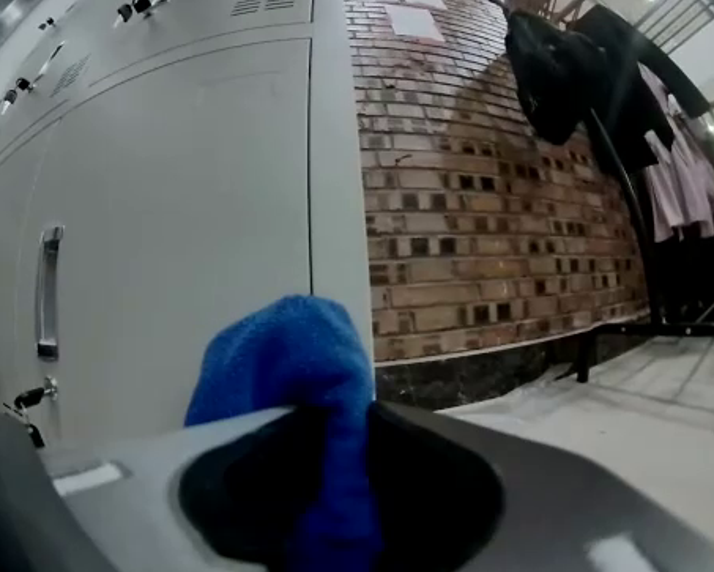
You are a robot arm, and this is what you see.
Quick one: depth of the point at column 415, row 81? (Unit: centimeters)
64.2 centimetres
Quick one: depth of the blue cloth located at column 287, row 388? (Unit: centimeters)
9.4 centimetres
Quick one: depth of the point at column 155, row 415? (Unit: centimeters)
10.8 centimetres
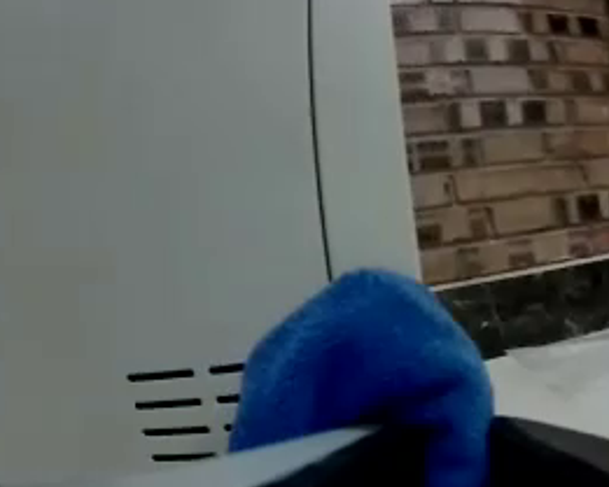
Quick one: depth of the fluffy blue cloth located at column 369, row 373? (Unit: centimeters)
9.9 centimetres
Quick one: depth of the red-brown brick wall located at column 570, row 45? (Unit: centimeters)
47.2 centimetres
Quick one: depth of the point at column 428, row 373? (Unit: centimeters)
9.2 centimetres
